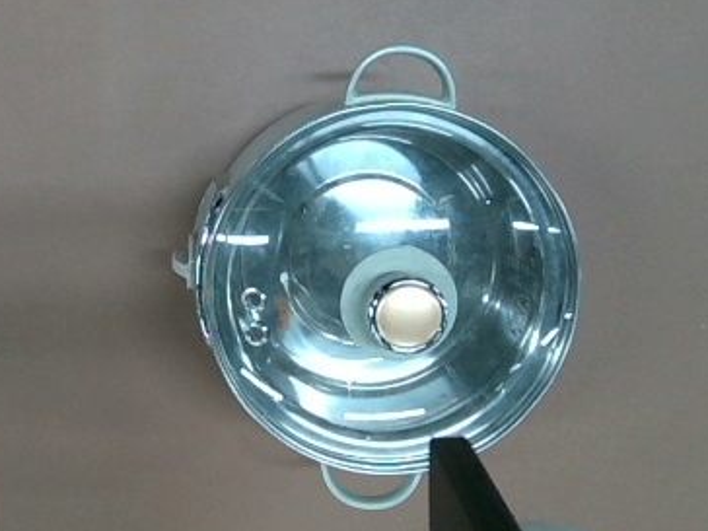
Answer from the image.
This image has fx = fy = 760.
Left or right of the gripper: the pot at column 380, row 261? -> Right.
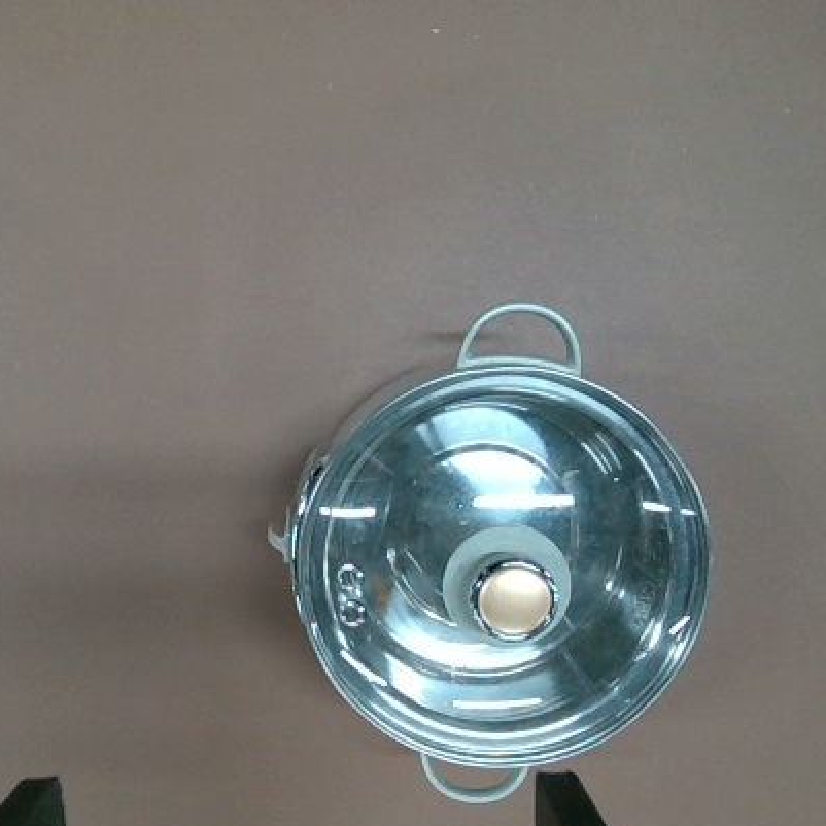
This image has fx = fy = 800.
Left or right of the gripper: the pot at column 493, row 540? -> Right.
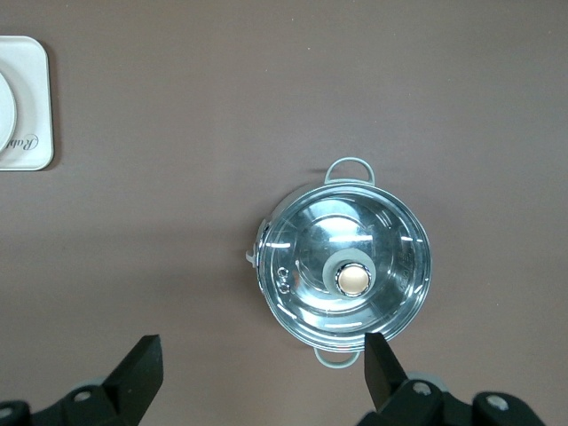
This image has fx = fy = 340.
Left or right of the gripper: the pot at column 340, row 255? -> Right.
